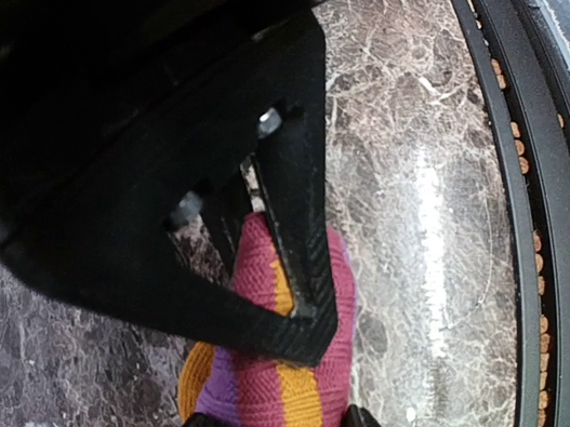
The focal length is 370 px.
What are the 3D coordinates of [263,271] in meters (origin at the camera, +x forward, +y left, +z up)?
(0.085, 0.005, -0.013)

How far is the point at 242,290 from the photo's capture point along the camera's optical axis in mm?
85

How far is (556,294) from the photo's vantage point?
4.57 inches

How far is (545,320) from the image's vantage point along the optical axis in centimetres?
11.8

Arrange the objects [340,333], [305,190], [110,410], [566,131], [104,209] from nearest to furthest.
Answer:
[104,209] < [305,190] < [340,333] < [110,410] < [566,131]

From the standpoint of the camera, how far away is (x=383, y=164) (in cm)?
13.9

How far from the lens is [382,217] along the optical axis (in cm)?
13.3

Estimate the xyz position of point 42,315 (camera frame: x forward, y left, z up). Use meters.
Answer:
(0.134, 0.106, -0.044)

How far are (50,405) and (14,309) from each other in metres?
0.048

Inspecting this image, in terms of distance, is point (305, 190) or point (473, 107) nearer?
point (305, 190)

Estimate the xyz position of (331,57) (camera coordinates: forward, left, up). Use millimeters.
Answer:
(159, -21, 71)

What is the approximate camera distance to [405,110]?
5.76 inches

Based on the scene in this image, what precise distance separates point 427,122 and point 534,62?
0.078 m

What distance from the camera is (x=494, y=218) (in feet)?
0.420

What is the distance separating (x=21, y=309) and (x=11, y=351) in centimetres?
2.1

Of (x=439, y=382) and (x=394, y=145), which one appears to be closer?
(x=439, y=382)

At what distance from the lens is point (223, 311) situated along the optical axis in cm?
6.0

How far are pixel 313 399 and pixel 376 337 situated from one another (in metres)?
0.044

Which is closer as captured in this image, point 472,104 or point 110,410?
point 110,410

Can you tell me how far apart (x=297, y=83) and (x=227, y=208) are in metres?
0.038

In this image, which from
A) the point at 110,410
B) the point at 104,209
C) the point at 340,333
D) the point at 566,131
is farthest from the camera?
the point at 566,131

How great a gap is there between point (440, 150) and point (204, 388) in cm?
12.1

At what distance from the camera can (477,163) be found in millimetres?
136
